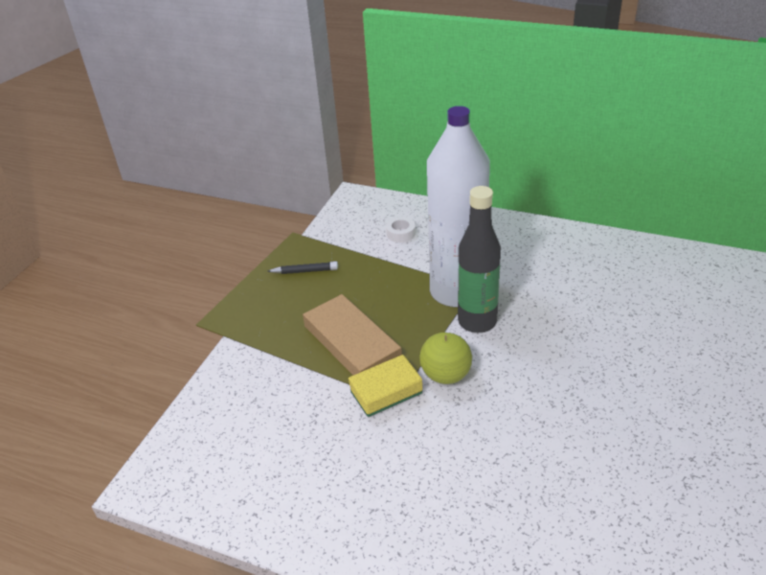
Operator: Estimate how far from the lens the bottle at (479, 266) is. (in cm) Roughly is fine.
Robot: Close to 105 cm.
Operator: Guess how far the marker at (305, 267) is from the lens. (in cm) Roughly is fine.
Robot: Roughly 126 cm.
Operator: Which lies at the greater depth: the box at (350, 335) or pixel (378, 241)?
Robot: Pixel (378, 241), by depth.
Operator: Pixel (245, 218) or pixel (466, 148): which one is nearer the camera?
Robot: That would be pixel (466, 148).
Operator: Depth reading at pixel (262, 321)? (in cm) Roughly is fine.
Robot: Estimated at 118 cm.
